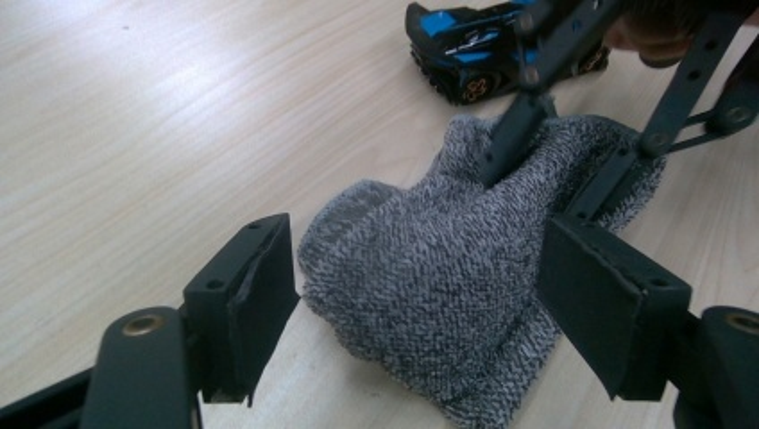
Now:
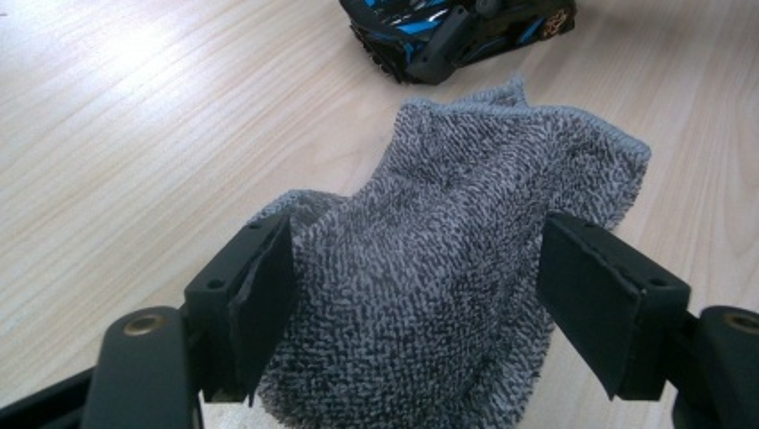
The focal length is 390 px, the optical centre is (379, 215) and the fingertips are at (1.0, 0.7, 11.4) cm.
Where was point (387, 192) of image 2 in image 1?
[439, 186]
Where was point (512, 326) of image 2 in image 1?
[527, 319]
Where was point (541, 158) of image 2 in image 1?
[567, 155]
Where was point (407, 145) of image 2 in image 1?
[455, 152]
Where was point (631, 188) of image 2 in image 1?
[649, 181]
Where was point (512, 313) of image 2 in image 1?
[528, 307]
